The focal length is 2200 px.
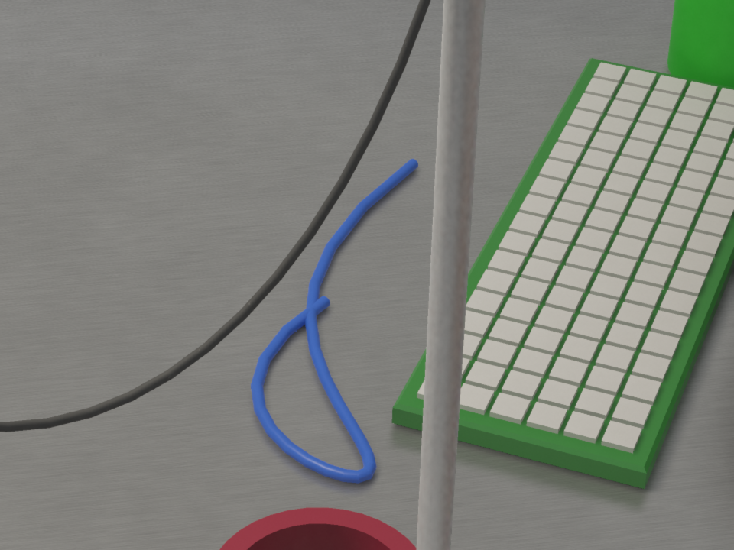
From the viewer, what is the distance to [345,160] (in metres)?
1.29

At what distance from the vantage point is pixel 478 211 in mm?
1251

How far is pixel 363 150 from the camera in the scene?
2.283 ft

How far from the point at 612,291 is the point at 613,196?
88 mm

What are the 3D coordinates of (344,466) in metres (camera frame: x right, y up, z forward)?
(-0.011, -0.094, 1.076)

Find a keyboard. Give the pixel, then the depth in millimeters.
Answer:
[599,278], 1174 millimeters

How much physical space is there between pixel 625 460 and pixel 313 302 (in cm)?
20.1

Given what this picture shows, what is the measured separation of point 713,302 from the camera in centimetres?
116.6

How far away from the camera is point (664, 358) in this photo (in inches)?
44.30

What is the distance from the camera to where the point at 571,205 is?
1.23 meters

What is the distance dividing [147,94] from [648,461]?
1.427 ft

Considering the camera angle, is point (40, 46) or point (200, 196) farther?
point (40, 46)

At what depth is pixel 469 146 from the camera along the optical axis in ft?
2.33

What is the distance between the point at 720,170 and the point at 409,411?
27.7cm

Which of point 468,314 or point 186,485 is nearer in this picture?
point 186,485

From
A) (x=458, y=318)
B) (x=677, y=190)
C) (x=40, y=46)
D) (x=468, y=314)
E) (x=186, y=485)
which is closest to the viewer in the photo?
(x=458, y=318)

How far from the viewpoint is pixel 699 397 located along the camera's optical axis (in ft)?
3.69

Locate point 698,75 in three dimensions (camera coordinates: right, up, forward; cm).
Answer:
(20.3, 12.2, 134.7)
